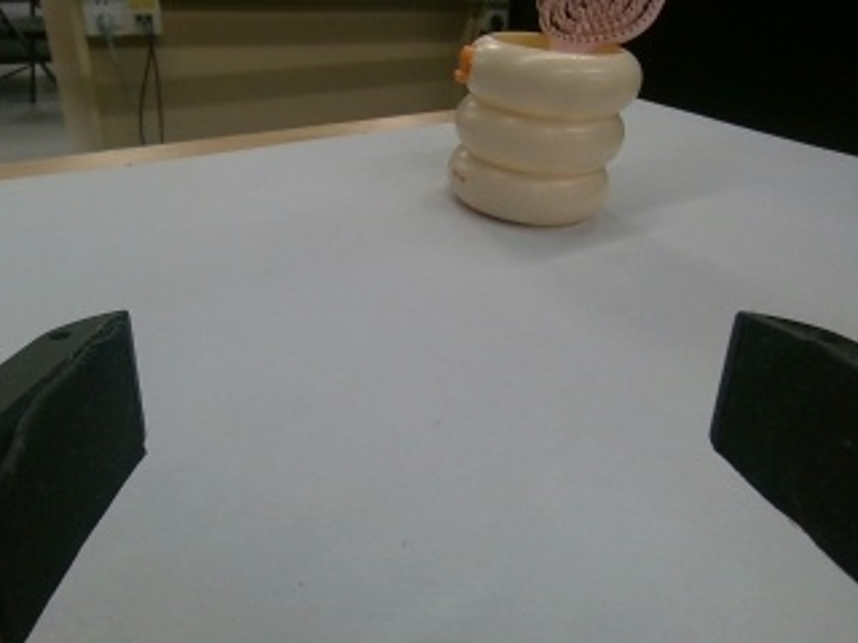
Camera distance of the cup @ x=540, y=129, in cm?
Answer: 32.8 cm
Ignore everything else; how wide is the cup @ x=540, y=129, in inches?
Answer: 3.8 in
